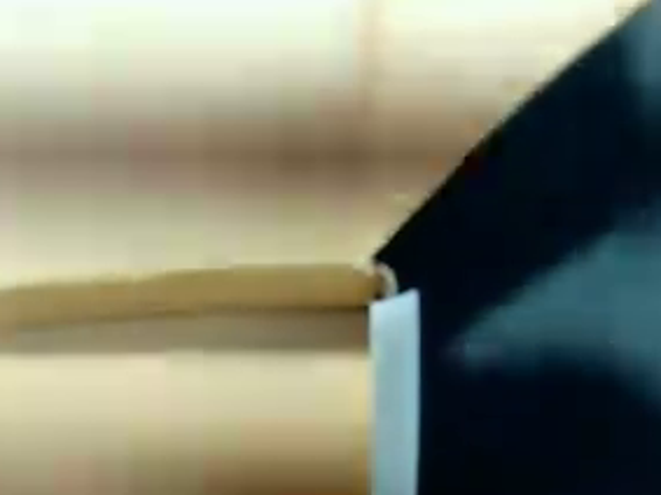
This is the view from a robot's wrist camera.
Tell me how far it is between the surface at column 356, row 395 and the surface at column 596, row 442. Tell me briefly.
Somewhere around 55 millimeters.
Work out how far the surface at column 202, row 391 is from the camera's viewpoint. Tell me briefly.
Somewhere near 95 millimeters.
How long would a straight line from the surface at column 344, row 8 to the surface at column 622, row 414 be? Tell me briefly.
Around 110 millimeters.
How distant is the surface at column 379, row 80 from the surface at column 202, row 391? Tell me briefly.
Roughly 74 millimeters in a straight line.
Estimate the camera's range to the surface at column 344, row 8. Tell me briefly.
Roughly 103 millimeters from the viewpoint.
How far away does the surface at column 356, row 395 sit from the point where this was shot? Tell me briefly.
93 millimeters.
